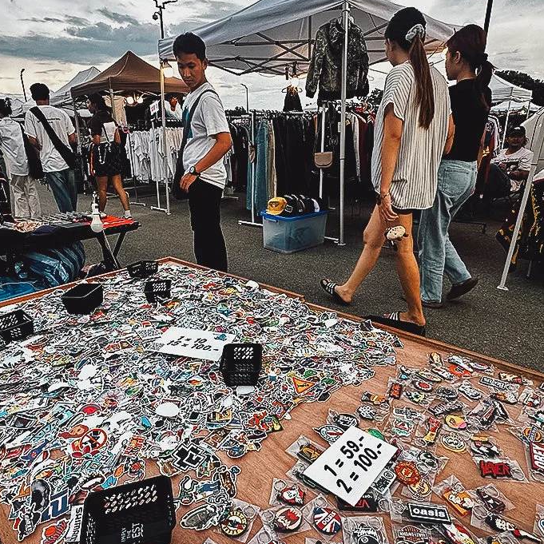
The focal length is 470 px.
Give me the longest visible dimension of the woman with ponytail seen at (404,163). A rough figure will do. Tell me briefly. Estimated 1.5m.
